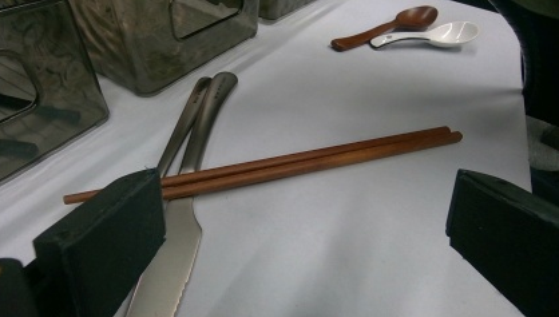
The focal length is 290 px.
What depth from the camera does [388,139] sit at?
0.666ft

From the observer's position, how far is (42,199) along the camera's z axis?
0.15 metres

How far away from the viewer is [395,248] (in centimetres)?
15.5

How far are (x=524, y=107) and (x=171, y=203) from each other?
0.35 metres

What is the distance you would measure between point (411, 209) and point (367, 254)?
0.149 feet

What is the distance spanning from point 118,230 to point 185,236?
0.269 ft

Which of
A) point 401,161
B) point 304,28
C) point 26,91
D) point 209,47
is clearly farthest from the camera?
point 304,28

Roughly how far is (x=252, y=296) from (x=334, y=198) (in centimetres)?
7.3

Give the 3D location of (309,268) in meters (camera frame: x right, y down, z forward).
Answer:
(0.015, 0.054, 0.142)

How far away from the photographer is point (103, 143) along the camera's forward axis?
179mm

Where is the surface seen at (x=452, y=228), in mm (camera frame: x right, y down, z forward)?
(48, 19, 80)

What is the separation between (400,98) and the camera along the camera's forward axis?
0.838 feet

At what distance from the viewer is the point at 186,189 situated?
0.15 meters

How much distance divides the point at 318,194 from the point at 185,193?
0.249ft

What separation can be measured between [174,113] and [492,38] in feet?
1.37

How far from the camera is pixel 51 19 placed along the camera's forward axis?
0.14 metres

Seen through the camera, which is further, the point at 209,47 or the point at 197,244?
the point at 209,47

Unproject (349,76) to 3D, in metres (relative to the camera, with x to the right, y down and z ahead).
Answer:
(0.065, -0.075, 0.268)

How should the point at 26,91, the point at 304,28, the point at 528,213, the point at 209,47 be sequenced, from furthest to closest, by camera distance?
the point at 304,28
the point at 209,47
the point at 26,91
the point at 528,213

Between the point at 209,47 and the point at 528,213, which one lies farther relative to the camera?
the point at 209,47

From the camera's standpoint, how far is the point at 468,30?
1.080ft

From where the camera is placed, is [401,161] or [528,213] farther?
[401,161]

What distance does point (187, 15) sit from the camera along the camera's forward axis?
207mm
